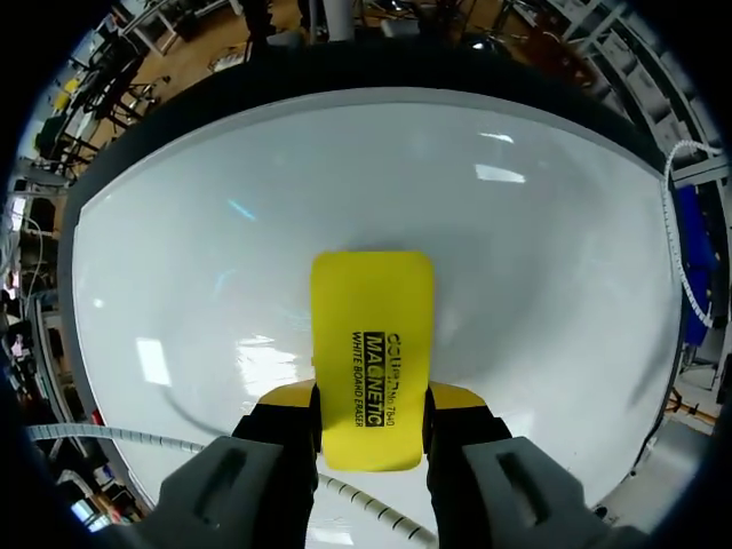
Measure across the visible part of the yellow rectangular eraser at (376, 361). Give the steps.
True size ≈ 4.4 cm
Endpoints: (313, 361), (429, 361)
Size in the image = 429 − 313 = 116 px
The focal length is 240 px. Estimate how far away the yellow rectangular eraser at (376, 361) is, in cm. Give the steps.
Distance from the camera = focal length × true size / size in the image = 240 × 4.4 / 116 = 9.1 cm
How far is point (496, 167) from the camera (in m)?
0.12
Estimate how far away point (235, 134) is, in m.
0.12
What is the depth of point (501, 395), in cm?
12.1
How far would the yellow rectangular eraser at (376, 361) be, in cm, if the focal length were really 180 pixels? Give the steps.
Distance from the camera = focal length × true size / size in the image = 180 × 4.4 / 116 = 6.8 cm
